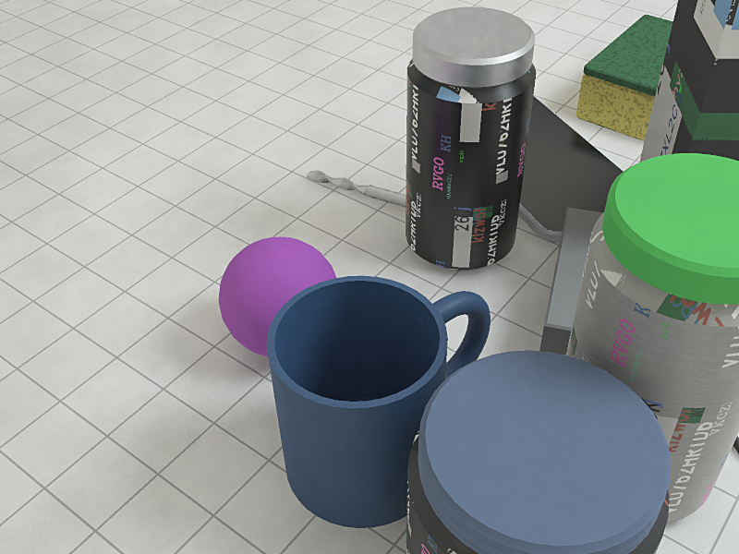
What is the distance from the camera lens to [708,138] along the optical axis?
1.205ft

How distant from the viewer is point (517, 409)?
10.46 inches

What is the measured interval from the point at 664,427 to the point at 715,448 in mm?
28

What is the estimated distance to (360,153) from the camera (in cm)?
54.2

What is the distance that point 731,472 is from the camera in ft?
1.171

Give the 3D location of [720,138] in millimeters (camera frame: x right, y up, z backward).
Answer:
(156, 61, -367)

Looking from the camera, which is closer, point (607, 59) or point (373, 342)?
point (373, 342)

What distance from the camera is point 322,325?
34.8cm

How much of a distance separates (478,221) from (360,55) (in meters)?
0.266

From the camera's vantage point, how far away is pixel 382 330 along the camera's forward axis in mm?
353

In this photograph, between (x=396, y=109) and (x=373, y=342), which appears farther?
(x=396, y=109)

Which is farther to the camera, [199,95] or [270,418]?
[199,95]

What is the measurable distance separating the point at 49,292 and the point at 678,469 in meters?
0.329

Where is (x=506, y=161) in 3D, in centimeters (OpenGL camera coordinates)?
(6.7, 5.7, -40.6)

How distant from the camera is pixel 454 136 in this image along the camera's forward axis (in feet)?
1.287

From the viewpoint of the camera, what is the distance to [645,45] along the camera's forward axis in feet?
1.835

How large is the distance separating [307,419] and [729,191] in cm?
16.5
